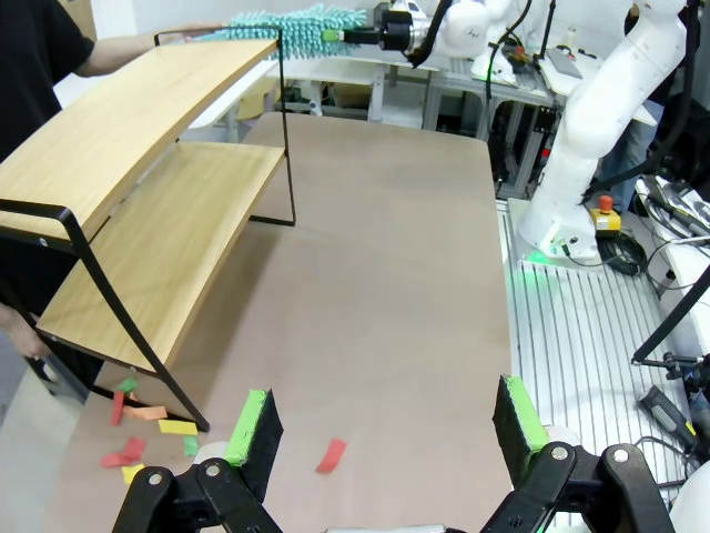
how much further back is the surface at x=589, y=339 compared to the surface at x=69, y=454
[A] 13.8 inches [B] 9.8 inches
A
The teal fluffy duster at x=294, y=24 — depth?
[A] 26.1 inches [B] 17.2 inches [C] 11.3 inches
A
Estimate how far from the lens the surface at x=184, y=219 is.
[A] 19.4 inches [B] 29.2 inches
A
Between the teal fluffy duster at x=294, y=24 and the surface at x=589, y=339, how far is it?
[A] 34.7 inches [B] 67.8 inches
A
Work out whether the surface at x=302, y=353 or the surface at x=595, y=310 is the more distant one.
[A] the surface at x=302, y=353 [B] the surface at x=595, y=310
B
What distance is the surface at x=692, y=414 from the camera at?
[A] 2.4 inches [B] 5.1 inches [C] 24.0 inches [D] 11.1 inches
C
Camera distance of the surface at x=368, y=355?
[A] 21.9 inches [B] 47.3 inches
A
